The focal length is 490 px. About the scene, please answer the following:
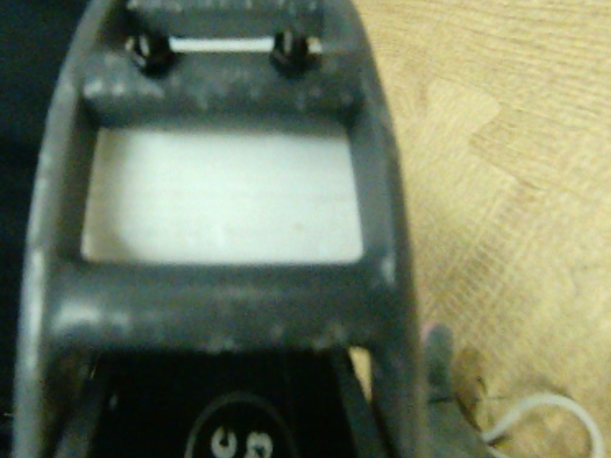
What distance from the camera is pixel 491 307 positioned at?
0.179 metres

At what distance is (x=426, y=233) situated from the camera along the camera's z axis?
0.676 ft

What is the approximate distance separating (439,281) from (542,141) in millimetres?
62

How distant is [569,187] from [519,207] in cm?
1.7

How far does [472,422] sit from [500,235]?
0.062 meters

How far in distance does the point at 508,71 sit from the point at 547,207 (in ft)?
0.172

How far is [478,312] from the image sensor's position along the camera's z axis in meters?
0.183

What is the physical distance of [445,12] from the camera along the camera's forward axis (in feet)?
0.686

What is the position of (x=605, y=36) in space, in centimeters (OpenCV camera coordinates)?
(9.2, -5.9, 15.5)

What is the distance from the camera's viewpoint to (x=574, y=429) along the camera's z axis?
15.5 cm

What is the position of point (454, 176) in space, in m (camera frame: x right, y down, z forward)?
(0.058, -0.021, 0.198)

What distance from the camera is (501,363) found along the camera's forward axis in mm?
174

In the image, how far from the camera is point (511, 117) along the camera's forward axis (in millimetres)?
180

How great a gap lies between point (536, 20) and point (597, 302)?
0.314 feet

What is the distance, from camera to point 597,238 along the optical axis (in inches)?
6.04

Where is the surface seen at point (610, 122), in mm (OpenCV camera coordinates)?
(89, -32, 153)

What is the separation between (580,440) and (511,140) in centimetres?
9.2

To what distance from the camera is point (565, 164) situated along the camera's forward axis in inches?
6.39
